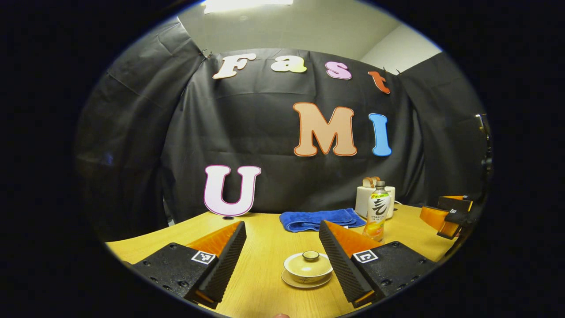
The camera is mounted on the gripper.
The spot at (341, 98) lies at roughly 30 in from the camera.
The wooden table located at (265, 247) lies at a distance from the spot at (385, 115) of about 44 in.
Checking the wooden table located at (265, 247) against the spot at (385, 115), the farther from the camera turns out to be the spot at (385, 115).
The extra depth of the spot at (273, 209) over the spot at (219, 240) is 25 in.
